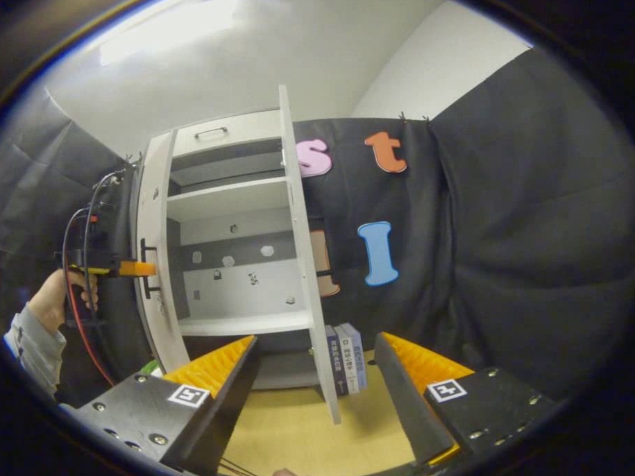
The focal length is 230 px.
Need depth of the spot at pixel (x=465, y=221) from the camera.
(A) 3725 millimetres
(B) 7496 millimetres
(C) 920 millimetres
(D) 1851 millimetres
(C) 920 millimetres
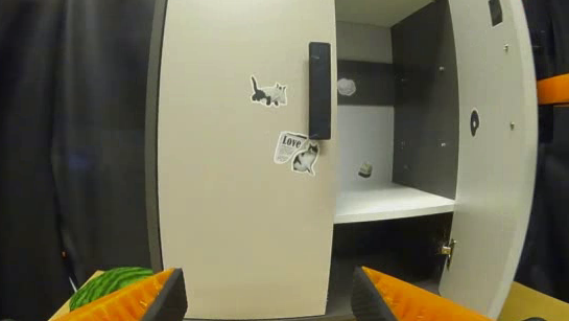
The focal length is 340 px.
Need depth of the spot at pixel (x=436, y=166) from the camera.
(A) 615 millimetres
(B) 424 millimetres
(A) 615 millimetres
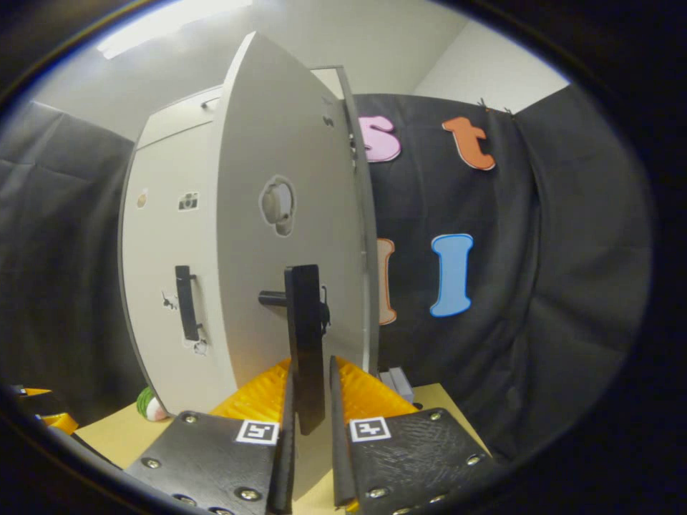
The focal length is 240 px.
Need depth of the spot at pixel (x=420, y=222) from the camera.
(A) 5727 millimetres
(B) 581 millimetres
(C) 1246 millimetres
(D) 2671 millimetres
(B) 581 millimetres
